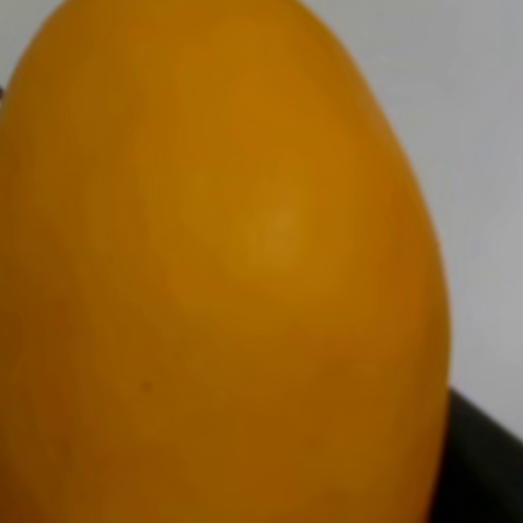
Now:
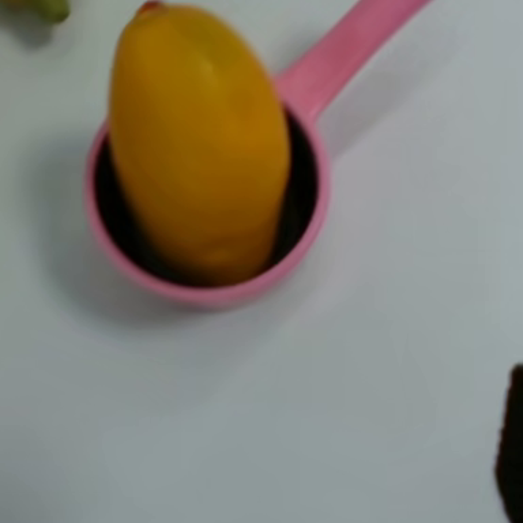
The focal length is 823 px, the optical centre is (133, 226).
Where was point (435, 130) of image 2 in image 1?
out of view
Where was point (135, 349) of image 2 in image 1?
out of view
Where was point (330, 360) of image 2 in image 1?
out of view
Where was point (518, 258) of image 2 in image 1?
out of view
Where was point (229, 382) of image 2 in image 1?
out of view
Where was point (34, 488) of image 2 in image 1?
out of view
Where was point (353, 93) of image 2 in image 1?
out of view
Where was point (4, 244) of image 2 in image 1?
out of view
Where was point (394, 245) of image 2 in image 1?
out of view
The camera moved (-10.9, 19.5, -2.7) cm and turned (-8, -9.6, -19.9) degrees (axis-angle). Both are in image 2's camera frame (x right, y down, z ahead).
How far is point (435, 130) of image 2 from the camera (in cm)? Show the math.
Match in image 1: out of view, so can't triangulate
Depth ≈ 33.2 cm
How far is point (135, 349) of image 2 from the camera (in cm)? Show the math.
Match in image 1: out of view, so can't triangulate
Depth ≈ 32.7 cm
